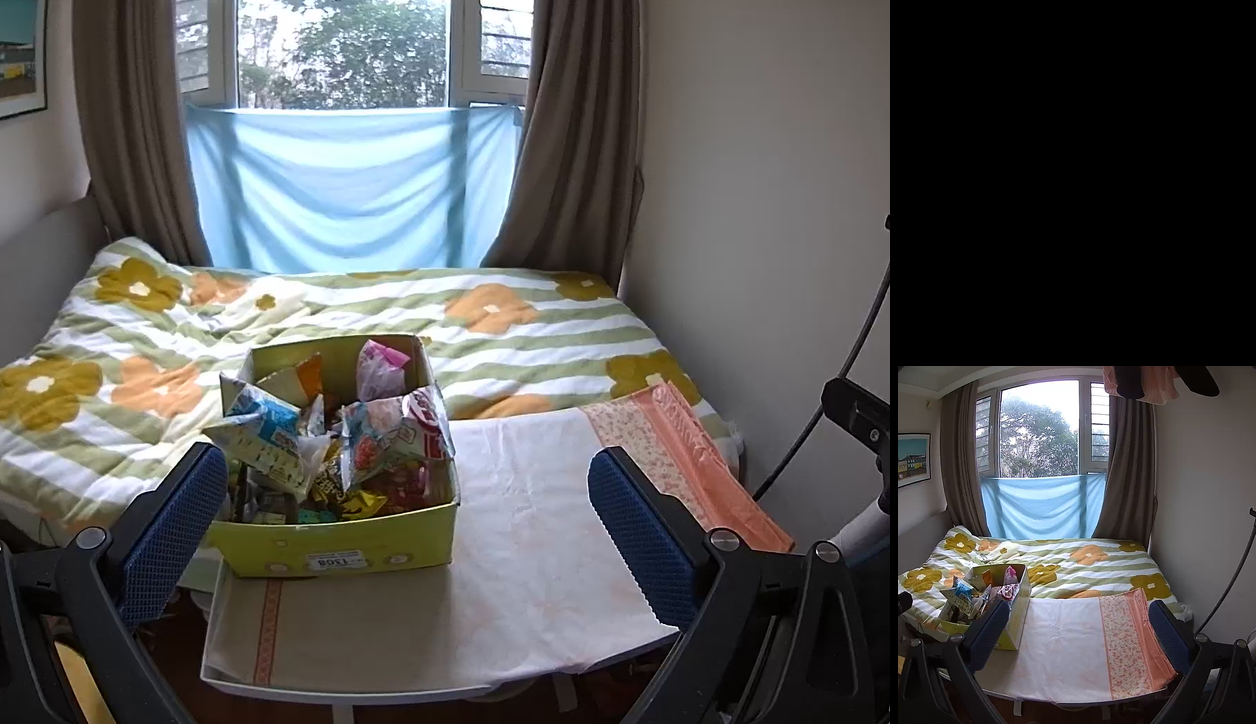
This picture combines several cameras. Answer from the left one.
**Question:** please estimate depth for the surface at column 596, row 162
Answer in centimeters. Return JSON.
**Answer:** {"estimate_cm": 150.3}

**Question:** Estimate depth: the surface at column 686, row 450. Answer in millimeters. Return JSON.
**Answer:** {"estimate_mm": 614}

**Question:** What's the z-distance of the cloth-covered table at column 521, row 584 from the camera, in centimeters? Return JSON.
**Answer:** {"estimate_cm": 45.7}

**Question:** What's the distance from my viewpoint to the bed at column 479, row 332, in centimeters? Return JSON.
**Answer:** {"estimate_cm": 130.6}

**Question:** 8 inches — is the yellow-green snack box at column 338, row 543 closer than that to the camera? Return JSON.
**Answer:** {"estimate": false}

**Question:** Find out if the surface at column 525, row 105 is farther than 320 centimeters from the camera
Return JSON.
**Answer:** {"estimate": false}

